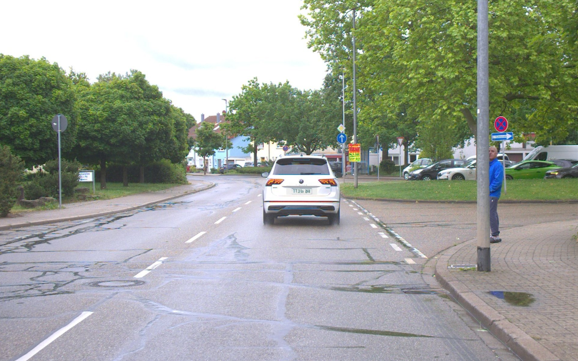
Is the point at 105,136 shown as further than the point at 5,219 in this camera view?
Yes

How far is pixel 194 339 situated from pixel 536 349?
2.81 metres

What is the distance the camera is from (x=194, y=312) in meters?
10.6

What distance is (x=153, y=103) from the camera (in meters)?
50.7

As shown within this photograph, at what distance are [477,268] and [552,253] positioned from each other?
2591 millimetres

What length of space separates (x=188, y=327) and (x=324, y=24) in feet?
149

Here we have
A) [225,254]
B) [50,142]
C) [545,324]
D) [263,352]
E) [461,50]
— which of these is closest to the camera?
[263,352]

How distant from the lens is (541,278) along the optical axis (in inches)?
493

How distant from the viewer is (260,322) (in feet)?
31.8

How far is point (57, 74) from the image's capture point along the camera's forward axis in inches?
1680

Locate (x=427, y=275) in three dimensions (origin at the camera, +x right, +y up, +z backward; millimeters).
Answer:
(1829, -1241, -13711)

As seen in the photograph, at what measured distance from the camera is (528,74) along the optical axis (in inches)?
1659

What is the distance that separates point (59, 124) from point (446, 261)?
97.0 feet

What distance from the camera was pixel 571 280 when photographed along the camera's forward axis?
40.0 feet

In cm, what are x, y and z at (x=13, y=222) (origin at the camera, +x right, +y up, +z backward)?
(-689, -105, -2593)

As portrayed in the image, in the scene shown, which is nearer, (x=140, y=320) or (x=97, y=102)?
(x=140, y=320)

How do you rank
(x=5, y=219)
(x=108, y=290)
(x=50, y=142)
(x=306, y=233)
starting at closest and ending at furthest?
1. (x=108, y=290)
2. (x=306, y=233)
3. (x=5, y=219)
4. (x=50, y=142)

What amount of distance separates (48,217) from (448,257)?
50.5 ft

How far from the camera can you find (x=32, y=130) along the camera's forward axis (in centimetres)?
4148

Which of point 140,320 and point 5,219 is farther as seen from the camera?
point 5,219

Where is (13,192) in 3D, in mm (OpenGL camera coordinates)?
(-7680, -322, -28930)

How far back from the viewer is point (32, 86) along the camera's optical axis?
4168cm

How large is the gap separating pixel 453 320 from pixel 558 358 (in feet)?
8.13
